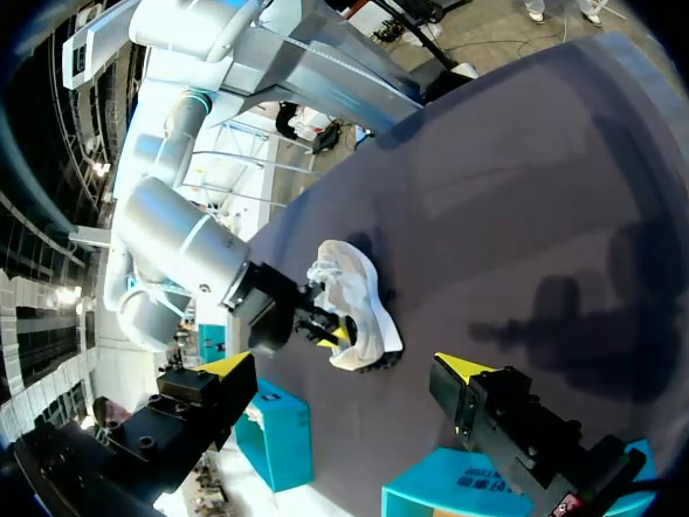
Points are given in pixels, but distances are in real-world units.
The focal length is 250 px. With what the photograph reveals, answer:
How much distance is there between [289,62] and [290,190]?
2.264m

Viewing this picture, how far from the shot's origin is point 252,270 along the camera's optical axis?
0.305m

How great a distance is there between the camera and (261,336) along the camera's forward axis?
28.2cm

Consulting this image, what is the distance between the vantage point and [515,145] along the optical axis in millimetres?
287

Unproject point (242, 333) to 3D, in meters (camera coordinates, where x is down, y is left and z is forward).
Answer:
(0.363, 0.493, 1.088)

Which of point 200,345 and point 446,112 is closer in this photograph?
point 446,112

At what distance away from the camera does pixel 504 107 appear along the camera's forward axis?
296 mm

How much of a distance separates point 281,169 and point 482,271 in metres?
3.206

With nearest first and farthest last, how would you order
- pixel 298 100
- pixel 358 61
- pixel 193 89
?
pixel 193 89
pixel 358 61
pixel 298 100

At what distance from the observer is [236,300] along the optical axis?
29.3 cm

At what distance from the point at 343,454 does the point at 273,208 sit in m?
2.958

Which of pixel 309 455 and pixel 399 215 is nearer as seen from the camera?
pixel 399 215

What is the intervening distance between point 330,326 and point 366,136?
1.195 metres

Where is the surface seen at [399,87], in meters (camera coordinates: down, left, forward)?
(-0.618, -0.197, 0.720)

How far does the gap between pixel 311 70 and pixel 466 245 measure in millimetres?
650

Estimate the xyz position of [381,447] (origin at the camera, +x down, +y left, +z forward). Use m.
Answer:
(0.383, -0.076, 0.391)

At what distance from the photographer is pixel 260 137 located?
321.1 centimetres

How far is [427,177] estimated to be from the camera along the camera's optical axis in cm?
41.7

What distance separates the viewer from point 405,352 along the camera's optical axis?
402 millimetres

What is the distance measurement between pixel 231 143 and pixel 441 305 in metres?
3.692

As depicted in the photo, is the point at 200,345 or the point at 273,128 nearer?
the point at 200,345

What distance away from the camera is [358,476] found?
0.413m

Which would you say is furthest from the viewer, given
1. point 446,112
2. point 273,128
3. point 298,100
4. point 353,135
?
point 273,128
